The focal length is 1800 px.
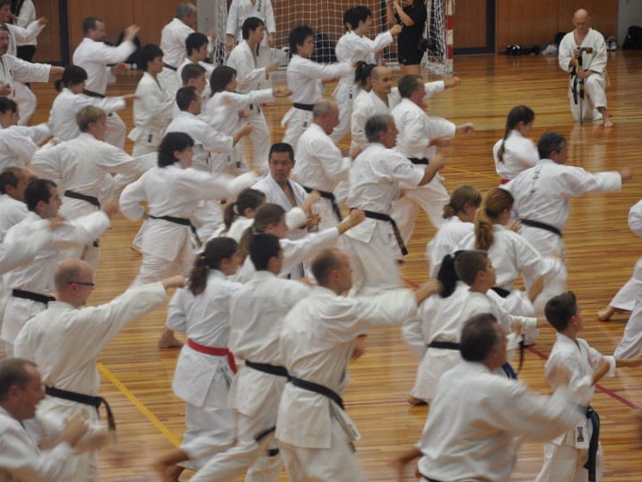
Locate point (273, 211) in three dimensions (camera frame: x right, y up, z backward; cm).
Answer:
(-30, 19, -1136)

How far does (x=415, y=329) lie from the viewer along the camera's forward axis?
11.5 meters

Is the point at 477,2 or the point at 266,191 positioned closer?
the point at 266,191

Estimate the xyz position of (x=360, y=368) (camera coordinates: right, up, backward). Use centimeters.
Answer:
(32, -104, -1466)

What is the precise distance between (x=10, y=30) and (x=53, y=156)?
9968 millimetres

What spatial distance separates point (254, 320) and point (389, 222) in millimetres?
5747

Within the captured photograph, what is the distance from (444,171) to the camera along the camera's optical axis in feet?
83.8

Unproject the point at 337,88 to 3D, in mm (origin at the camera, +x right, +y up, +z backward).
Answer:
(233, 2115, -24994)

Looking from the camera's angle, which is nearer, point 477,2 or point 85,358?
point 85,358

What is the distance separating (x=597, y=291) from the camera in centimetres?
1724

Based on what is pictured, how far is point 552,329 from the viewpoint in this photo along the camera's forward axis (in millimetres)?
15900

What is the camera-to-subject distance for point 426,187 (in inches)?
675

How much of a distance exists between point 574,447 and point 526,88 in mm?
26667

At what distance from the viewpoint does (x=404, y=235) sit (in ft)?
58.9

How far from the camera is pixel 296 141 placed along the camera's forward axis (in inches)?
867

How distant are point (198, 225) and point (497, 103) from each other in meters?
17.2

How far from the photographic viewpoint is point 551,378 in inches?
372

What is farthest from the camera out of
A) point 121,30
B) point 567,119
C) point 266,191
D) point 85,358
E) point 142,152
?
point 121,30

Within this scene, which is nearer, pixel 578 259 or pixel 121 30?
pixel 578 259

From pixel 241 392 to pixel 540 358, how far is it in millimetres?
5072

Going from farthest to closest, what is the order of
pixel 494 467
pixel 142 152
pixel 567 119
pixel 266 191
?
pixel 567 119 > pixel 142 152 > pixel 266 191 > pixel 494 467

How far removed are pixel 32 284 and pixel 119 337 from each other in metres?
3.56

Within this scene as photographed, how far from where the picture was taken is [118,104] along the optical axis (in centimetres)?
2096
